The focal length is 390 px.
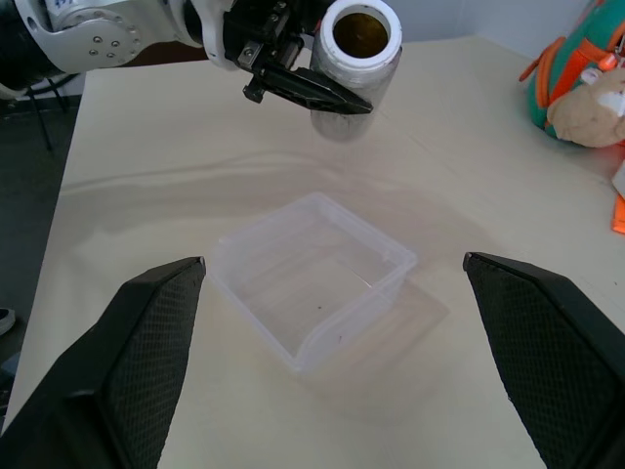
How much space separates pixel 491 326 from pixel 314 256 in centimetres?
21.8

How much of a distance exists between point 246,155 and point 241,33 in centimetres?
19.0

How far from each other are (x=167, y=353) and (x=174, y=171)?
33.9cm

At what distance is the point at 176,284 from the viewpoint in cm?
8.2

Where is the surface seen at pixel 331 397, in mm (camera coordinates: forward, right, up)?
(223, 15, -95)

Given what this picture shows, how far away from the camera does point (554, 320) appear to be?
0.068 m

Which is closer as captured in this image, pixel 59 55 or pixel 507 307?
pixel 507 307

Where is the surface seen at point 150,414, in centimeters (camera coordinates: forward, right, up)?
(6.7, -2.7, -3.2)

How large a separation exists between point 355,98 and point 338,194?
5.41 inches

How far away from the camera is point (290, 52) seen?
240 mm

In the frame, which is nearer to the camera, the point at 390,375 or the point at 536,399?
the point at 536,399

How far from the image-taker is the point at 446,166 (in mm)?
410

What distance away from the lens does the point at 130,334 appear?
0.206ft

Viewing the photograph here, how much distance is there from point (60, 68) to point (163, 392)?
26.2 centimetres

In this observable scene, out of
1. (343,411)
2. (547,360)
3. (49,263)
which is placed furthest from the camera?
(49,263)

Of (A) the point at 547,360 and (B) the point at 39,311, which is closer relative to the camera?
(A) the point at 547,360

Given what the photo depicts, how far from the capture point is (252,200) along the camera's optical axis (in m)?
0.352

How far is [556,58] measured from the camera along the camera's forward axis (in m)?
0.455

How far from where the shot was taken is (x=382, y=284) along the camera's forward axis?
10.35 inches

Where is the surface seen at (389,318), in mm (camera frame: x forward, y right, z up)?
(265, 57, -58)

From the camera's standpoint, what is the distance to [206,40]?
0.231 meters

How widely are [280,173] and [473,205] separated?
0.609ft

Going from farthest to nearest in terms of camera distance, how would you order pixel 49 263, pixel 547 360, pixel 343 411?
pixel 49 263, pixel 343 411, pixel 547 360
